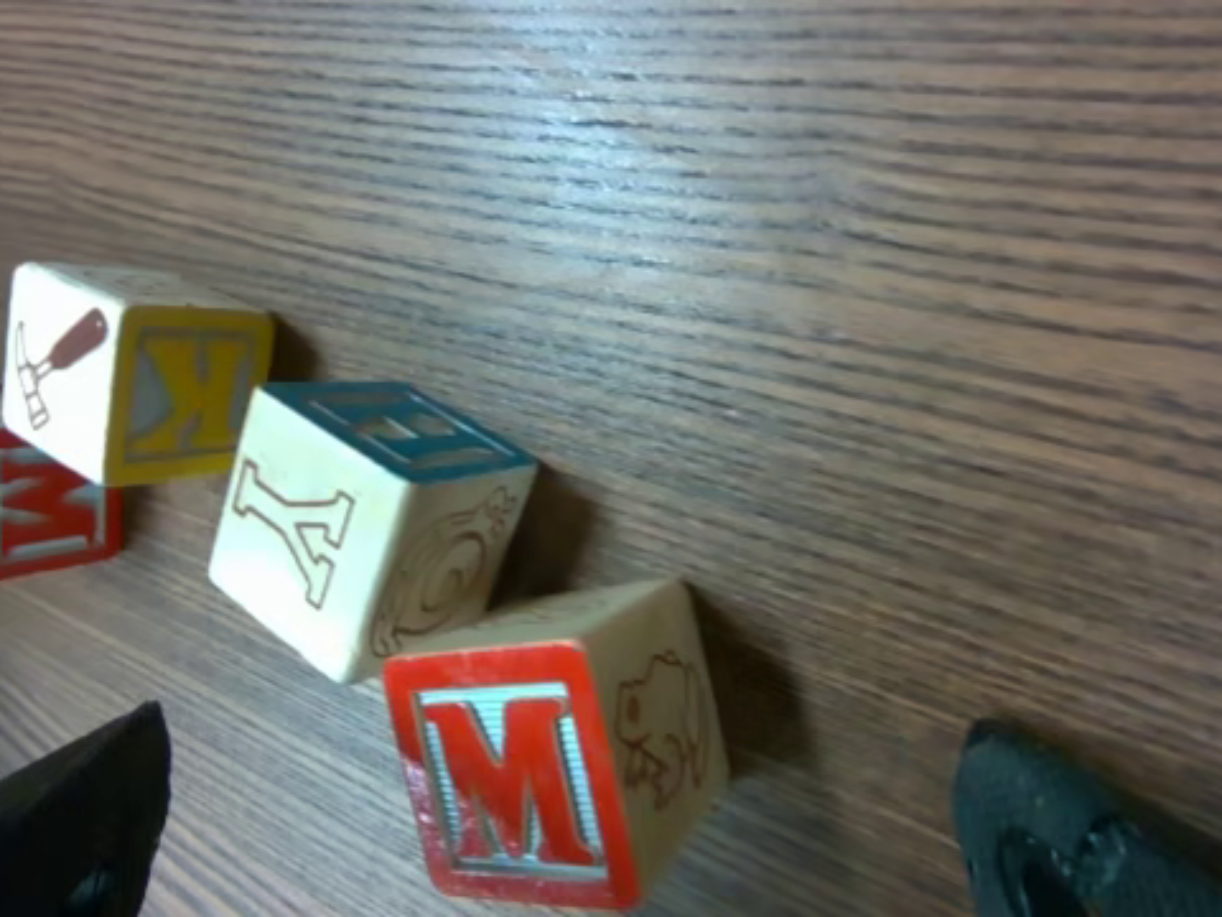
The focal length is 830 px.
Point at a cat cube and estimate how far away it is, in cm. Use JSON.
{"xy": [553, 699], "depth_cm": 8.8}
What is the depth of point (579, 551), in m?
0.121
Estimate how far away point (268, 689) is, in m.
0.158
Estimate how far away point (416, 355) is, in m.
0.131
